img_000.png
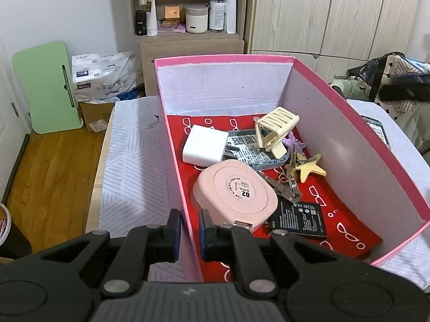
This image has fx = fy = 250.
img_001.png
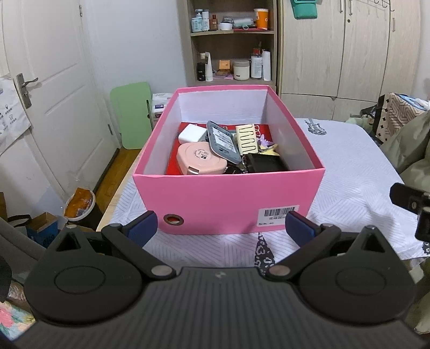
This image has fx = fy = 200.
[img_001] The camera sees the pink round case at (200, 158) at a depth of 12.5 in.
